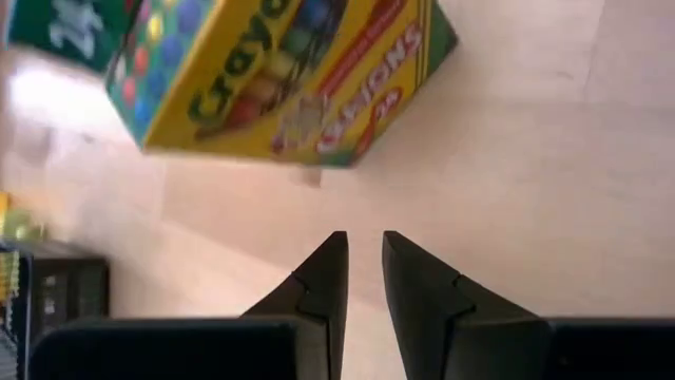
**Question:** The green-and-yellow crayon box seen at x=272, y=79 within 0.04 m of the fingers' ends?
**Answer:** No.

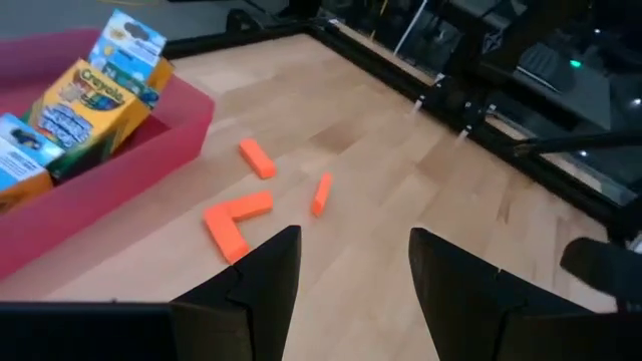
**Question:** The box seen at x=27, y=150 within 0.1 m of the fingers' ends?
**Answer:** No.

